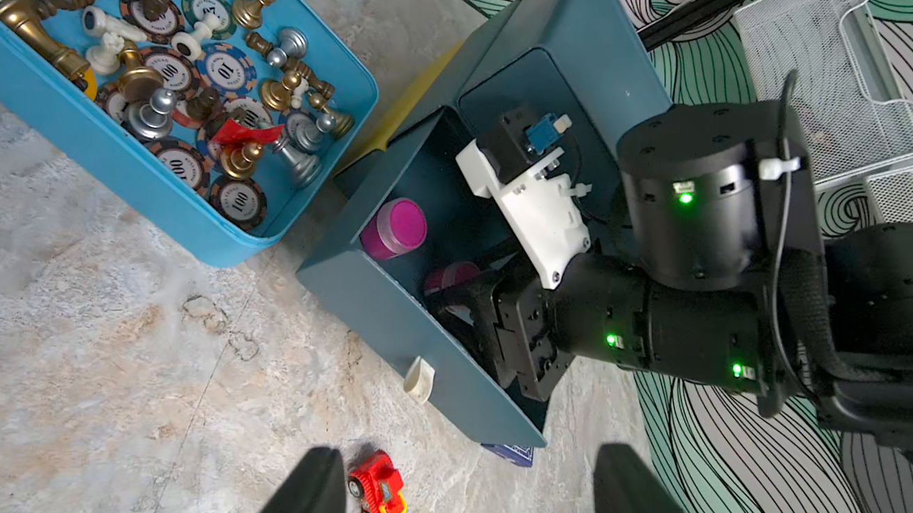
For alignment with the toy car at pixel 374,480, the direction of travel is left.
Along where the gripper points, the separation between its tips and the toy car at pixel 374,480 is 15.3 centimetres.
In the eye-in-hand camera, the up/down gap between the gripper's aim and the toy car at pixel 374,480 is 22.9 centimetres down.
